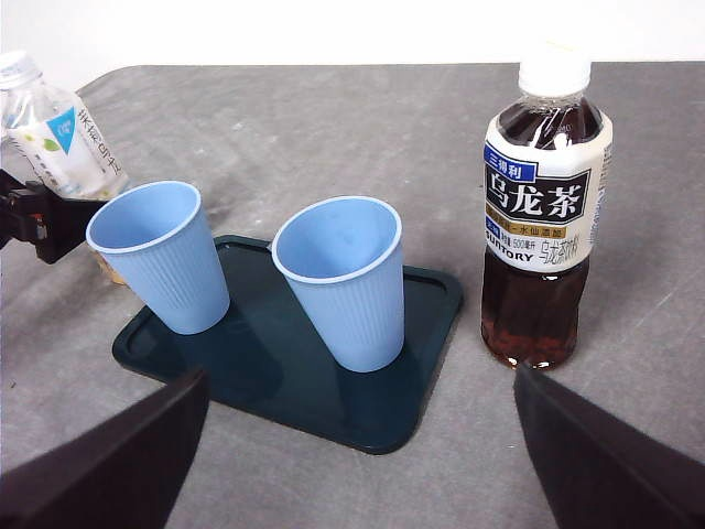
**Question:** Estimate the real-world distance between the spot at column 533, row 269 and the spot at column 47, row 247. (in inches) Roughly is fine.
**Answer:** I'd say 15in.

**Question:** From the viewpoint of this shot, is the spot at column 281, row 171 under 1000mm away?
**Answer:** Yes.

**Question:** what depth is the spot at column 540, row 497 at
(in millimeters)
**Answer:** Roughly 281mm.

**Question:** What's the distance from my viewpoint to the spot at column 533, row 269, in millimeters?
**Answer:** The camera is 269mm from the spot at column 533, row 269.

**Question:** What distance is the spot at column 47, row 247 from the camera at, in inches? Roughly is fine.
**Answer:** It's roughly 17in from the lens.

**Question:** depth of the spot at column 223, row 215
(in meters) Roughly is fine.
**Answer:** I'd say 0.54m.

